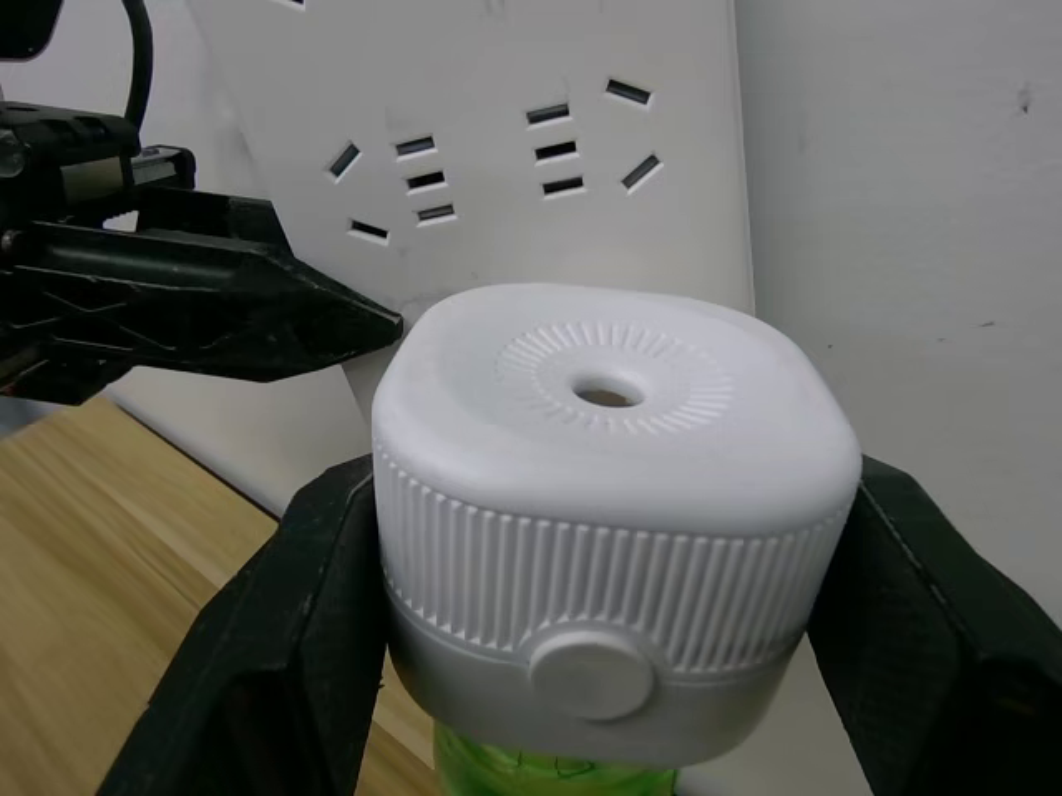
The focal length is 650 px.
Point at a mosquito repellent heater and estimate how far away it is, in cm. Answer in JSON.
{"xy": [613, 481], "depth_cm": 6.2}
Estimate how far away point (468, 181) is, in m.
0.11
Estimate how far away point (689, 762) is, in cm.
7.7
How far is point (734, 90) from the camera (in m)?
0.11
